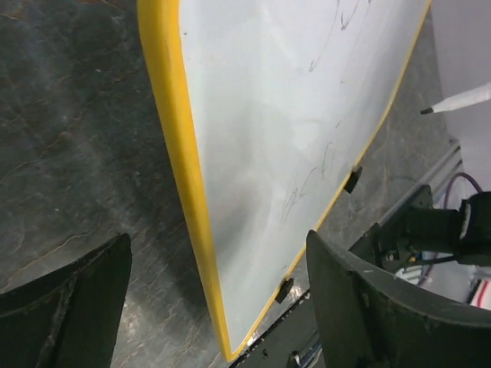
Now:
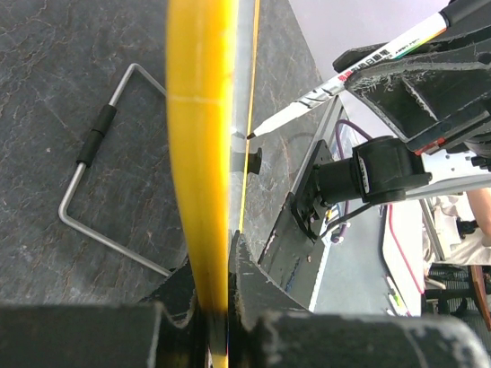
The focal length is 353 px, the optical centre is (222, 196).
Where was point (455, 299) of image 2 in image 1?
out of view
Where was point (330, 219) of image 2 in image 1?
[411, 266]
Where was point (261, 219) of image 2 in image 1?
[340, 236]
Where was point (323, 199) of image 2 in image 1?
[410, 242]
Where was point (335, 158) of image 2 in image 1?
[436, 207]
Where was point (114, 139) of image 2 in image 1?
hidden
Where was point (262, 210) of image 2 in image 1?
[343, 228]
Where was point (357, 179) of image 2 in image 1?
[455, 232]
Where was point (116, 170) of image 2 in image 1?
hidden
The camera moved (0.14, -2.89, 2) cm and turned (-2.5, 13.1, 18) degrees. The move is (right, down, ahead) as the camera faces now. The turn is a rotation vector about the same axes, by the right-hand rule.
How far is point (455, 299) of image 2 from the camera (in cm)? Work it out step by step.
In image 1: out of view, so can't triangulate
Depth ≈ 343.2 cm
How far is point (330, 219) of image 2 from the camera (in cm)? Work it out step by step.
In image 1: (411, 266)
Lens distortion: small
Corrected for the turn = (411, 266) rotated by (2.5, -13.1, -18) degrees = (326, 201)
Shift in y = 201 − 219 = -18 px
Pixels from centre = 201 − 196 = 5 px
Depth = (focal length × move down − pixels from centre × move ahead) ÷ shift = (353 × (-2.89) − 5 × 2) ÷ (-18) = (-1020.17 − 10) ÷ (-18) = -1030.17 ÷ (-18) = 57.2 cm
